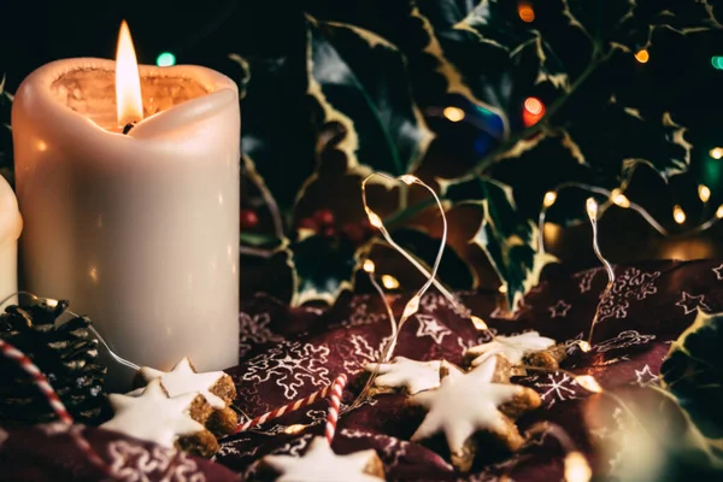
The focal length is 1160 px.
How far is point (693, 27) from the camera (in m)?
0.419
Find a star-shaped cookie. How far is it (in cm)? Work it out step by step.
Pixel: (474, 411)
Opposite edges: (412, 435), (539, 398)
Size in pixels = sqrt((539 - 412)^2 + (435 - 398)^2) = 132 px
Real size ≈ 3.6 cm
Distance from the camera = focal length * real size / size in pixels = 1160 * 3.6 / 132 = 31.6 cm
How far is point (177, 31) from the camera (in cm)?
43.7
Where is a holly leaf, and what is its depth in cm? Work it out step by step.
Pixel: (368, 95)
Opposite edges: (310, 17), (411, 170)
Size in pixels = sqrt((411 - 310)^2 + (170 - 17)^2) = 183 px
Real size ≈ 6.9 cm
Distance from the camera = focal length * real size / size in pixels = 1160 * 6.9 / 183 = 43.7 cm
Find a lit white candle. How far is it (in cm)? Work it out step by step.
Pixel: (135, 204)
Opposite edges: (92, 59), (198, 368)
Size in pixels = sqrt((198 - 92)^2 + (368 - 59)^2) = 327 px
Real size ≈ 9.7 cm
Distance from the camera = focal length * real size / size in pixels = 1160 * 9.7 / 327 = 34.4 cm
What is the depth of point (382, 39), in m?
0.435
